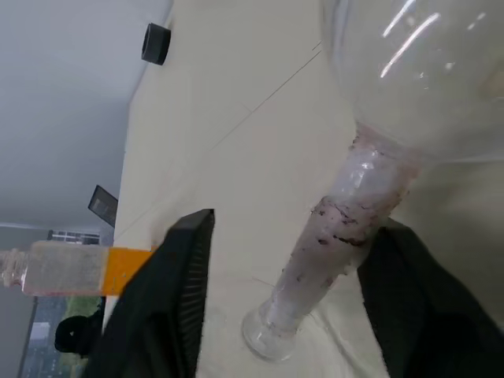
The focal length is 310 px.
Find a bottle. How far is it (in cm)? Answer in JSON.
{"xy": [55, 268], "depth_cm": 32.5}
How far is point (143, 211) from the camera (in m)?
0.497
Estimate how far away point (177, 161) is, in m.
0.379
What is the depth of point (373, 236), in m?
0.080
